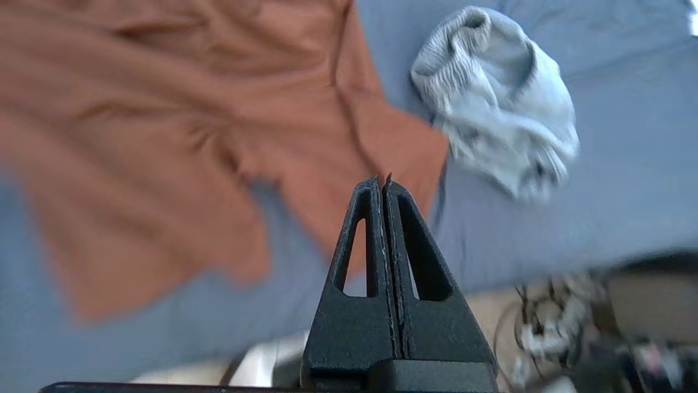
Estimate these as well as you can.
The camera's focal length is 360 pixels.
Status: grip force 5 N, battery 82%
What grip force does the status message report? 5 N
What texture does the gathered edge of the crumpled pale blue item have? It has a ribbed, puckered texture.
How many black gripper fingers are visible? There are two black gripper fingers.
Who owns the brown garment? Can't tell from the photo.
The spot seen at (218,124) is how far from the camera in centimetres? Answer in a sentence. The depth is 41.8 centimetres.
